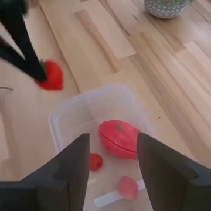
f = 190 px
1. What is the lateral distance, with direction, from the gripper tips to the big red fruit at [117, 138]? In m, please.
That's 0.014 m to the right.
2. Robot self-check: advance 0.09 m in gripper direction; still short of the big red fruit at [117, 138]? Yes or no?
yes
